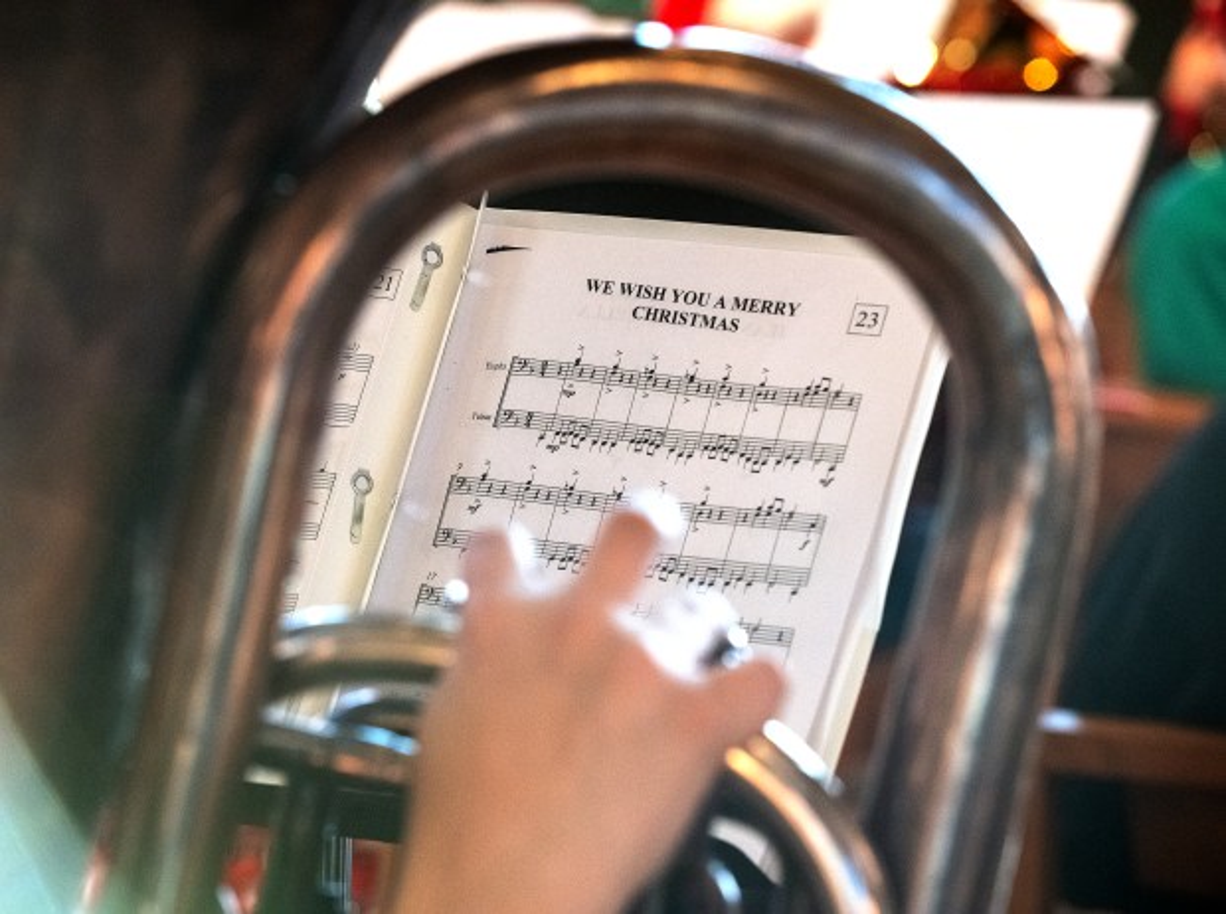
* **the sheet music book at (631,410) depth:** 115 cm
